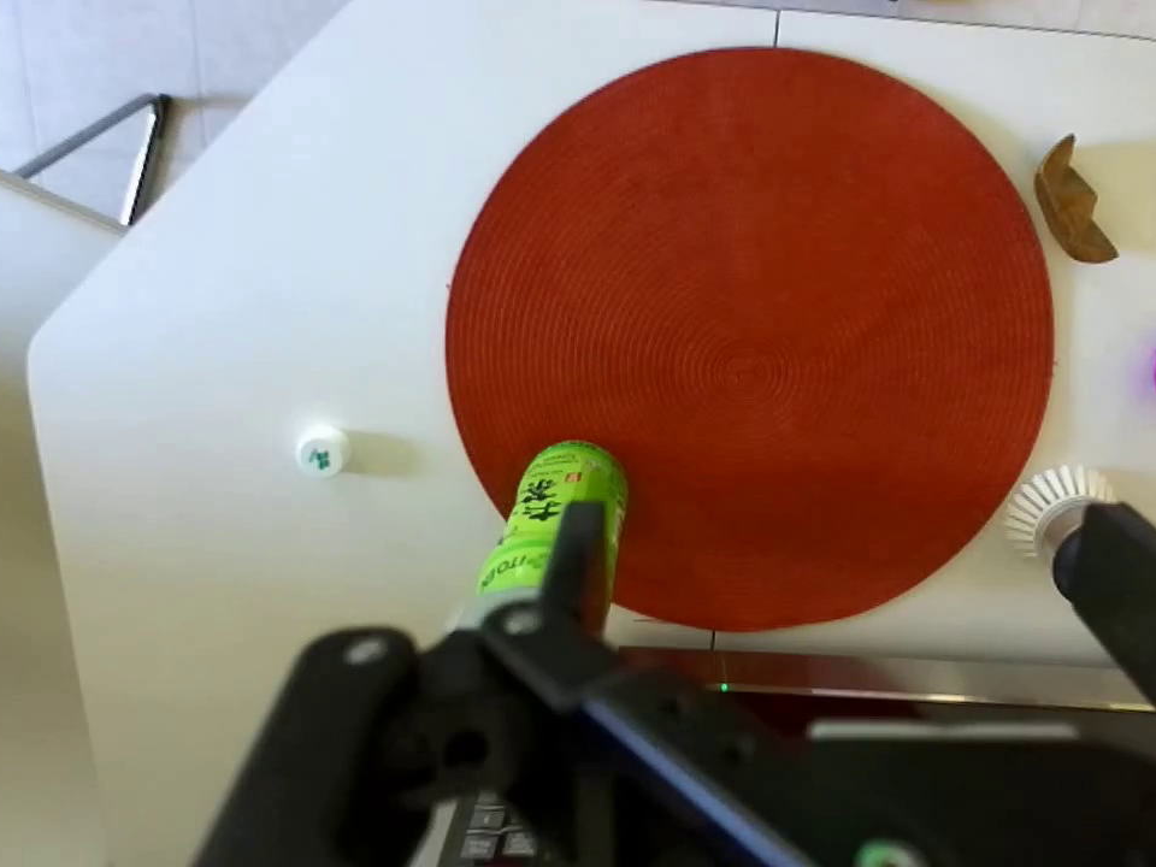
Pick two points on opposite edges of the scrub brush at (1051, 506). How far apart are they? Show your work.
Physical size: about 6.7 cm
Edge pixels: (1014, 542), (1091, 469)
Size in the image = sqrt((1091 - 1014)^2 + (542 - 469)^2) = 106 px
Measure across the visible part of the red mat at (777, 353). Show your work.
Physical size: about 37.3 cm
Edge pixels: (518, 155), (990, 516)
Size in the image = sqrt((990 - 518)^2 + (516 - 155)^2) = 594 px
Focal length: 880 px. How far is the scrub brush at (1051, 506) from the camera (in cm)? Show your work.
Depth = focal length * physical size / size in the image = 880 * 6.7 / 106 = 55.6 cm
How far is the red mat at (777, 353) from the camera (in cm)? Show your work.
Depth = focal length * physical size / size in the image = 880 * 37.3 / 594 = 55.3 cm
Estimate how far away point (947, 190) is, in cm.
51.3
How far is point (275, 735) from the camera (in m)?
0.093
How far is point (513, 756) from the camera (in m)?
0.116
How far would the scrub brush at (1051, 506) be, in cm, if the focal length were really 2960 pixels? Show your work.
Depth = focal length * physical size / size in the image = 2960 * 6.7 / 106 = 187.1 cm
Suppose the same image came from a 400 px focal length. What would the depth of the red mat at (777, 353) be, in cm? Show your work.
Depth = focal length * physical size / size in the image = 400 * 37.3 / 594 = 25.1 cm
